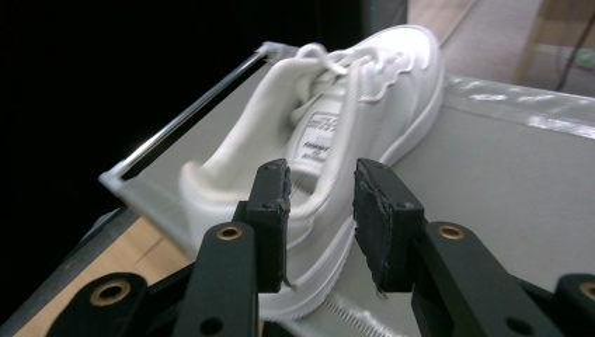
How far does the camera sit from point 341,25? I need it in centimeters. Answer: 129.6 cm
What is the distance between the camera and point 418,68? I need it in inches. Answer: 8.8 in
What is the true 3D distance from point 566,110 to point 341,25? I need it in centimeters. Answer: 120.2 cm
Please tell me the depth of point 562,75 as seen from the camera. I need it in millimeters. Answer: 1316 mm
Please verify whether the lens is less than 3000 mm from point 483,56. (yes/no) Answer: yes
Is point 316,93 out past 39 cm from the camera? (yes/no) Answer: no
